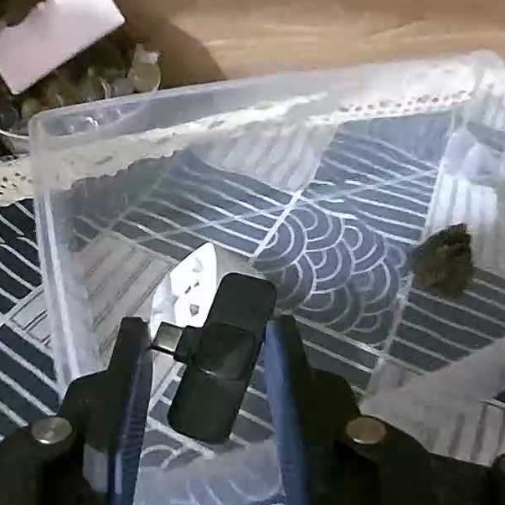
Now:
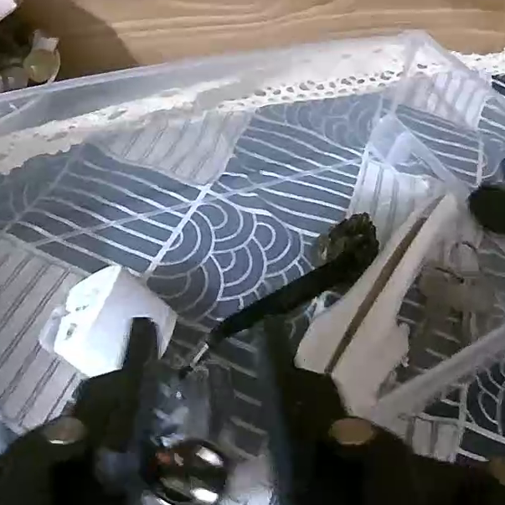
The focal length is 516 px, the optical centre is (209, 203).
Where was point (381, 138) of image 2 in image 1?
[455, 151]
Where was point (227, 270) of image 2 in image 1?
[319, 267]
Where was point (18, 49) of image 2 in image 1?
[121, 62]
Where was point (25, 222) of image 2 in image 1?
[128, 220]
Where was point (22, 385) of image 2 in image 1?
hidden
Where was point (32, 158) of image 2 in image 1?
[137, 161]
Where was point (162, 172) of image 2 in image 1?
[257, 178]
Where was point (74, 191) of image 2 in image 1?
[174, 193]
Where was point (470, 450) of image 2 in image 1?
out of view
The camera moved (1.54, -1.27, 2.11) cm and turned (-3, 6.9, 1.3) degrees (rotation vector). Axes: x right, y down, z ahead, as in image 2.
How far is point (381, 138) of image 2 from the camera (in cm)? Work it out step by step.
In image 1: (455, 151)
Lens distortion: too large to triangulate
Depth by eye ≈ 29.5 cm
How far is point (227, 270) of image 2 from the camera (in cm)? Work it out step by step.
In image 1: (319, 267)
Lens distortion: small
Without the rotation = (319, 267) rotated by (3, -6.9, -1.3) degrees = (256, 237)
Disparity in y = 237 - 270 = -33 px
Pixels from centre = 237 - 203 = 34 px
Depth = (focal length * move down - pixels from centre * move ahead) / disparity = (516 * (-1.27) - 34 * 2.11) / (-33) = (-655.32 - 71.74) / (-33) = -727.06 / (-33) = 22.0 cm
